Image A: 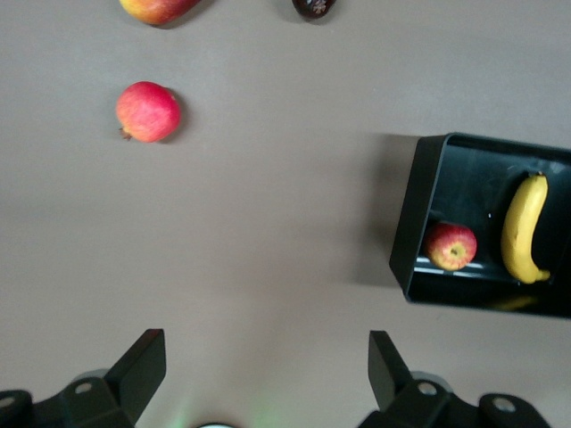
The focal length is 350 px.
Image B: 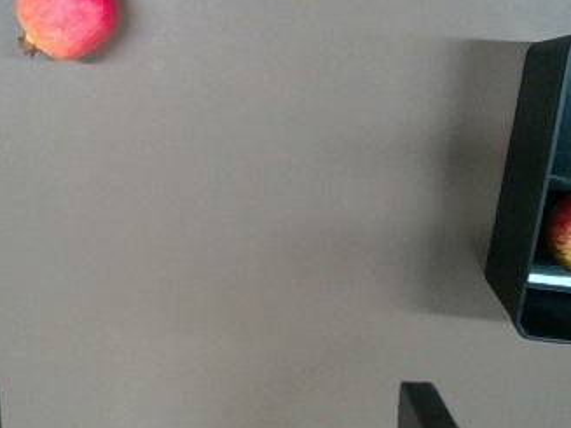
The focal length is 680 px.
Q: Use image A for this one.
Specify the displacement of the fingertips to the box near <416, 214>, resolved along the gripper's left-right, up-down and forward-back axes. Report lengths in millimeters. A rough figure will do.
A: Right: 193 mm, up: 38 mm and forward: 336 mm
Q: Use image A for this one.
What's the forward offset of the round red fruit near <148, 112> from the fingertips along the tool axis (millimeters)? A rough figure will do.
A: Approx. 292 mm
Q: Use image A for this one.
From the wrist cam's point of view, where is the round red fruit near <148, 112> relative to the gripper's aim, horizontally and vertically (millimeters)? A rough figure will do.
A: Left: 169 mm and up: 173 mm
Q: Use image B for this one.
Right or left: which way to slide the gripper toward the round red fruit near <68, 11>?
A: Left
